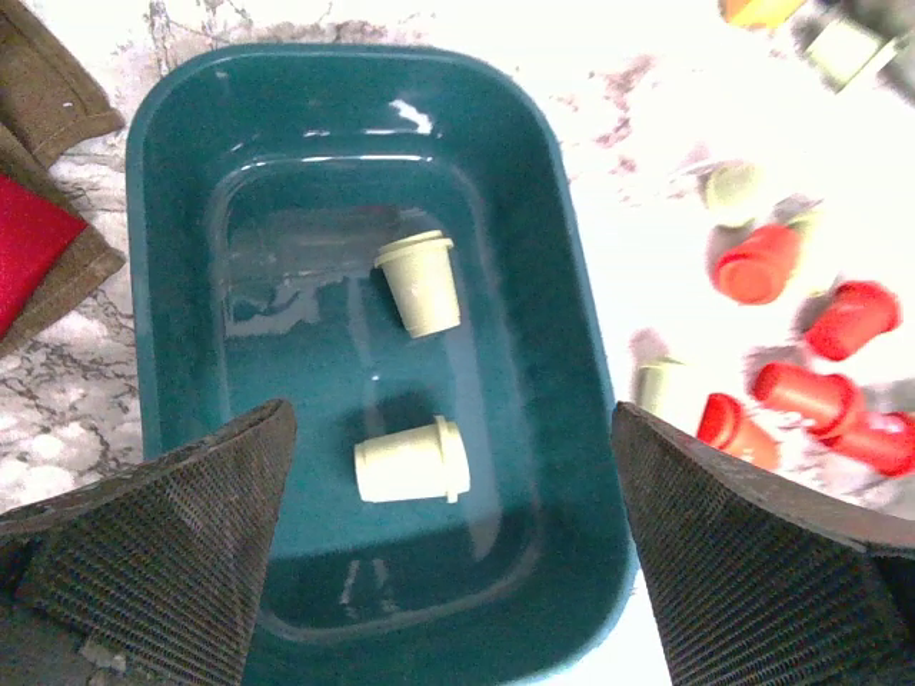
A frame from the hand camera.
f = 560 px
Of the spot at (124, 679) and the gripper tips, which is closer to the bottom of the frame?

the spot at (124, 679)

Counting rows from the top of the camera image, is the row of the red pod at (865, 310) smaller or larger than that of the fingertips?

smaller

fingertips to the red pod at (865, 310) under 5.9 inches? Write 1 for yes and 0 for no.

0

